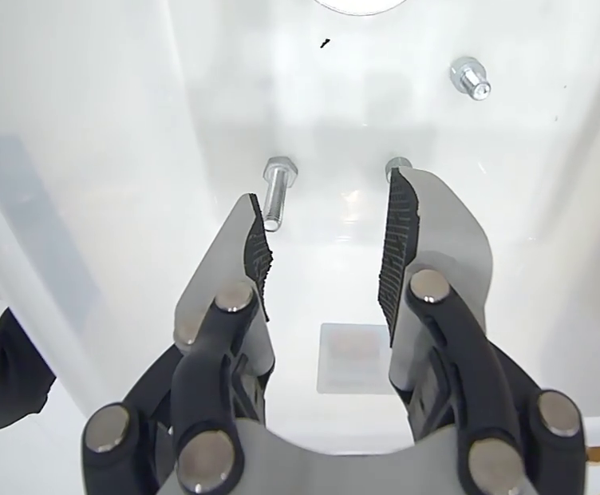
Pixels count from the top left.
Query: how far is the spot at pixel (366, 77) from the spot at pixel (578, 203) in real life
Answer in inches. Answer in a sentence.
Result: The actual distance between the spot at pixel (578, 203) and the spot at pixel (366, 77) is close to 5.0 inches.
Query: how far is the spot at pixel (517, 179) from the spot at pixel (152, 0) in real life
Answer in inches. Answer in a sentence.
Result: The actual distance between the spot at pixel (152, 0) and the spot at pixel (517, 179) is close to 6.6 inches.
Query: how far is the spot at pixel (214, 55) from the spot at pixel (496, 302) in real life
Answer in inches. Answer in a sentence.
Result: The actual distance between the spot at pixel (496, 302) and the spot at pixel (214, 55) is close to 8.1 inches.
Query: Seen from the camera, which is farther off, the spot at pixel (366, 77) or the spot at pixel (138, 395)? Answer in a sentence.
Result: Looking at the spot at pixel (366, 77) and the spot at pixel (138, 395), the one further back is the spot at pixel (366, 77).
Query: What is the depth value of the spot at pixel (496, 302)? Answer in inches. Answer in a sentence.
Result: From where the picture was taken, the spot at pixel (496, 302) is about 8.9 inches away.
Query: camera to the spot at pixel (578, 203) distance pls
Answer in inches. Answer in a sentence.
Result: The z-distance from the camera to the spot at pixel (578, 203) is 6.8 inches.
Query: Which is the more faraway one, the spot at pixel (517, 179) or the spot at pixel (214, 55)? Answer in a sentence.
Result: Depth comparison of the spot at pixel (517, 179) and the spot at pixel (214, 55): the farther is the spot at pixel (517, 179).
